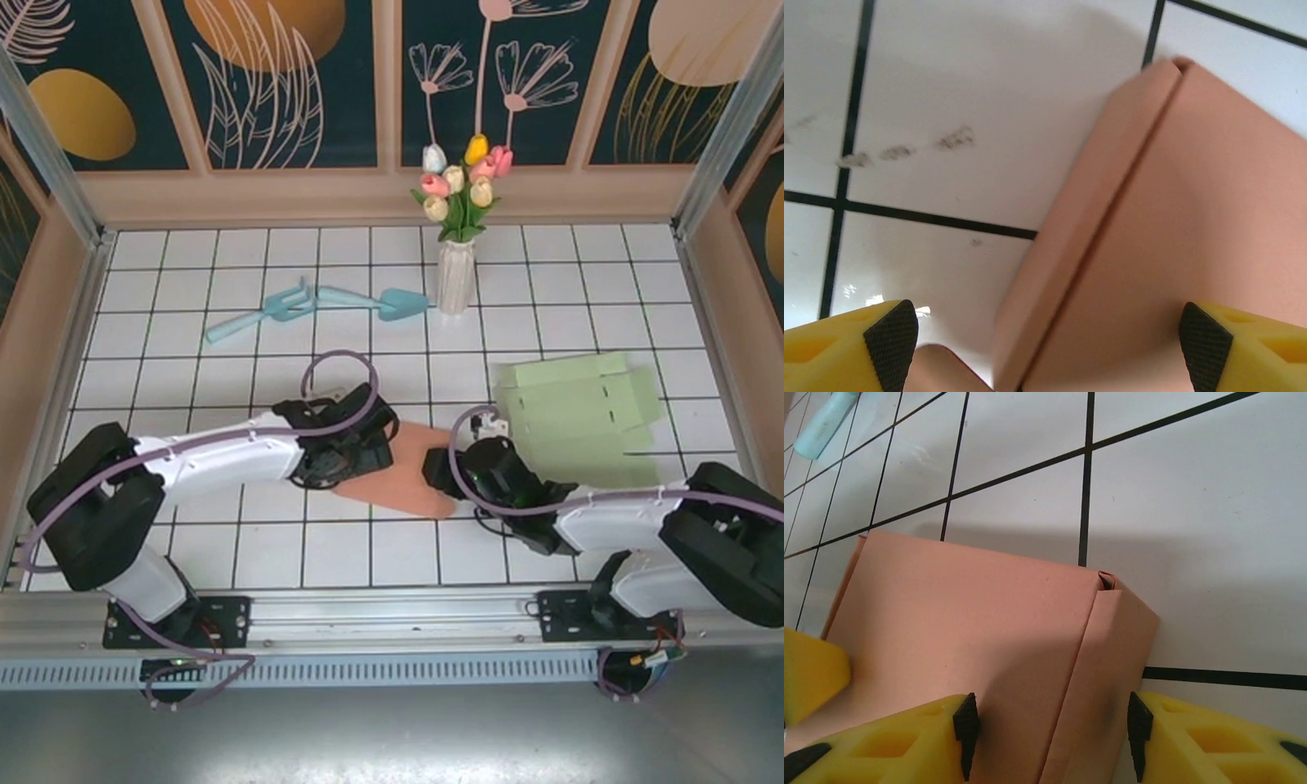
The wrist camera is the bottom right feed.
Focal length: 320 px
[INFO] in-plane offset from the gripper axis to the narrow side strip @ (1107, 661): Right by 0.6 in and up by 0.7 in.
